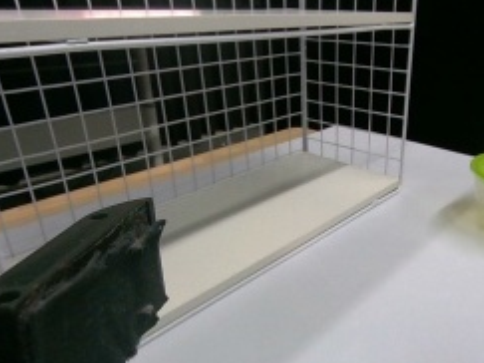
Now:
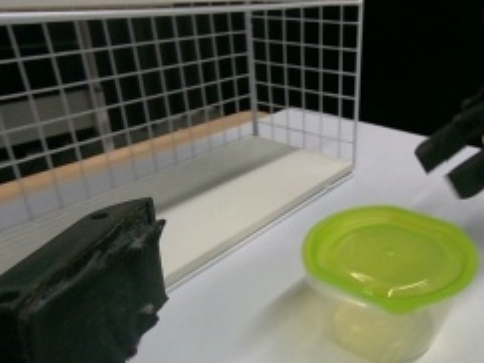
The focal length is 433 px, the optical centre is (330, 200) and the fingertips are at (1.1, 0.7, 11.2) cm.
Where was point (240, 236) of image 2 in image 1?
[285, 250]
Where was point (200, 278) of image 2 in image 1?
[244, 289]
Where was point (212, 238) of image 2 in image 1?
[256, 251]
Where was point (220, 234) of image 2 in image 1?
[264, 248]
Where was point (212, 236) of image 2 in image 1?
[256, 249]
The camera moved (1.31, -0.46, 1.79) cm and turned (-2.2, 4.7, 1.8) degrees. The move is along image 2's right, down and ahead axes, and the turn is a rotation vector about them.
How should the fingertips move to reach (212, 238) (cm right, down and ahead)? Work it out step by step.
Same point in image 1: (256, 251)
Lens distortion: small
Corrected for the turn = (256, 251) rotated by (2.2, -4.7, -1.8) degrees = (221, 238)
Shift in x = 221 - 212 = 9 px, too small to triangulate
Depth by eye ~ 35.5 cm
Right of the camera = (x - centre x) * depth / focal length = (212 - 330) * 35.5 / 433 = -9.7 cm
Down from the camera = (y - centre y) * depth / focal length = (238 - 200) * 35.5 / 433 = 3.1 cm
From the fingertips = (right, down, depth) - fingertips = (-9.7, 3.1, 35.5) - (1.1, 0.7, 11.2) = (-10.8, 2.4, 24.3) cm
Between the fingers? no
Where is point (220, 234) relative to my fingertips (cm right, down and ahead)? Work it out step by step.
Same point in image 1: (264, 248)
Lens distortion: small
Corrected for the turn = (264, 248) rotated by (2.2, -4.7, -1.8) degrees = (229, 234)
Shift in x = 229 - 220 = 9 px, too small to triangulate
Depth by eye ~ 35.9 cm
Right of the camera = (x - centre x) * depth / focal length = (220 - 330) * 35.9 / 433 = -9.1 cm
Down from the camera = (y - centre y) * depth / focal length = (234 - 200) * 35.9 / 433 = 2.8 cm
From the fingertips = (right, down, depth) - fingertips = (-9.1, 2.8, 35.9) - (1.1, 0.7, 11.2) = (-10.2, 2.1, 24.7) cm
Between the fingers? no
